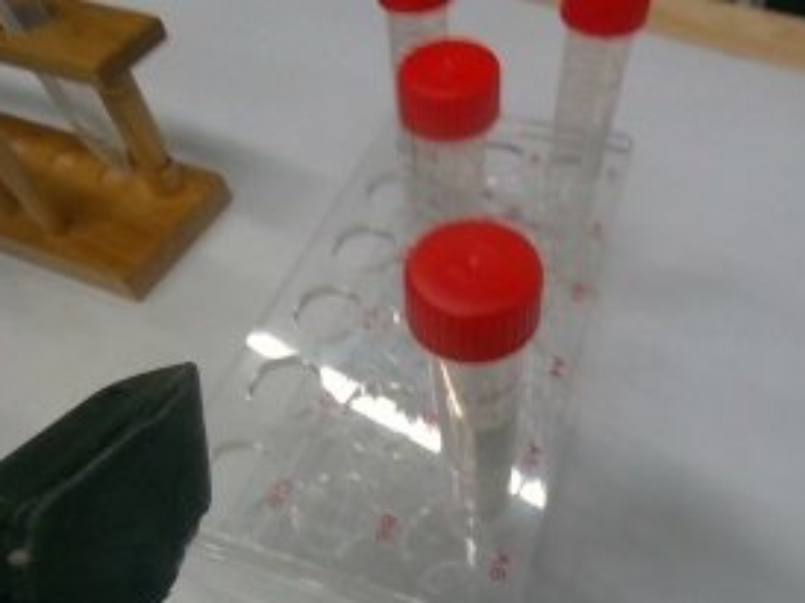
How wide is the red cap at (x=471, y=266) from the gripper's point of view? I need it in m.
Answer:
0.019
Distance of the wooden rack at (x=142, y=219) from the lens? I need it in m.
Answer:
0.267
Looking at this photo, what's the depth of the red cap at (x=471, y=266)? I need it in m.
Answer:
0.093
